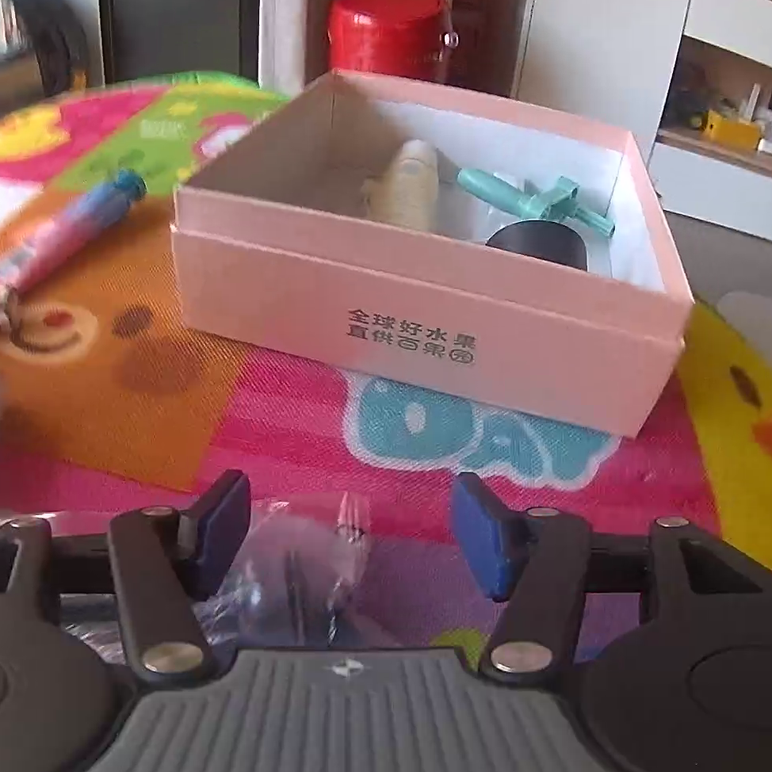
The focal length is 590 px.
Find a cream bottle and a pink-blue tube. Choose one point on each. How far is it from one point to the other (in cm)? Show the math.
Cream bottle: pixel (408, 182), depth ≈ 33.1 cm
Pink-blue tube: pixel (71, 238), depth ≈ 29.7 cm
Difference across the image ≈ 19.0 cm
Depth difference = 33.1 − 29.7 = 3.4 cm
Straight-line distance = √(difference across the image² + depth difference²) = √(19.0² + 3.4²) = 19.3 cm
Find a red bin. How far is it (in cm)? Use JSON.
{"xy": [392, 28], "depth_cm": 103.6}
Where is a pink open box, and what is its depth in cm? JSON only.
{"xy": [420, 285], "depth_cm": 21.2}
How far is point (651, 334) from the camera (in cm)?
19.5
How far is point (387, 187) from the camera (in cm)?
33.5
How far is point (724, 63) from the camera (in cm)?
152.9
